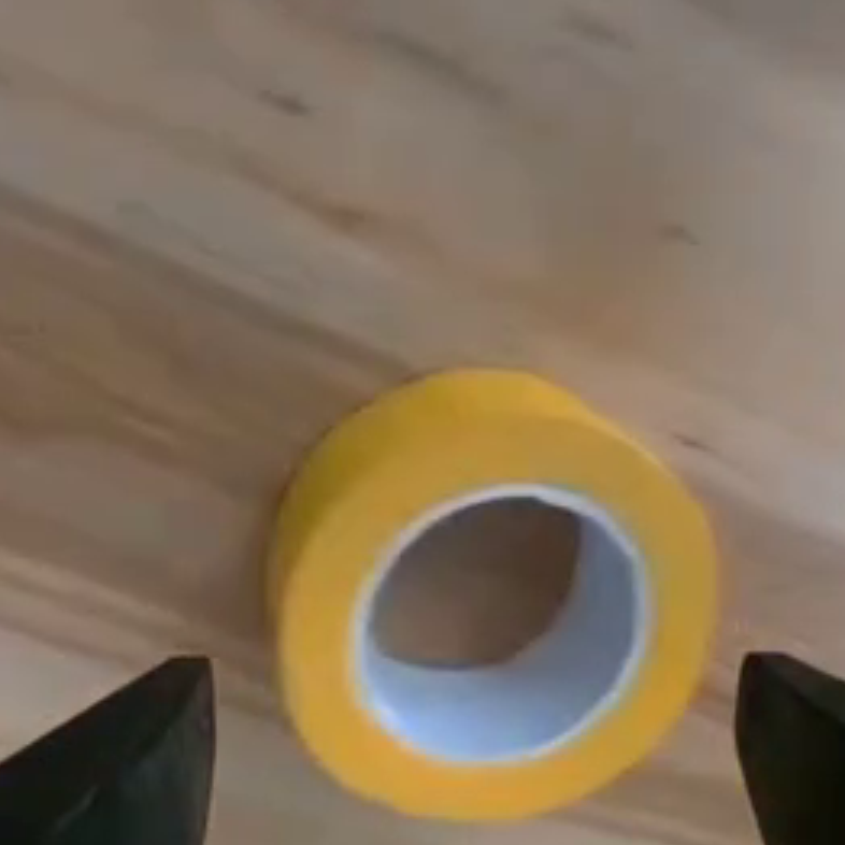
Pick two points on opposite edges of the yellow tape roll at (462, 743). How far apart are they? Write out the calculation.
Real size ≈ 6.1 cm
Edge pixels: (269, 595), (717, 595)
Size in pixels = 717 - 269 = 448 px
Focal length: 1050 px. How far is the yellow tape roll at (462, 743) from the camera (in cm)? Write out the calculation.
Distance = focal length * real size / size in pixels = 1050 * 6.1 / 448 = 14.3 cm
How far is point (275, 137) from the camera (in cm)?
13.6
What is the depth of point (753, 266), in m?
0.15
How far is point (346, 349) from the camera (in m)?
0.15
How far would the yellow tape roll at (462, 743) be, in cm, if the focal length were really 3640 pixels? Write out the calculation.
Distance = focal length * real size / size in pixels = 3640 * 6.1 / 448 = 49.6 cm
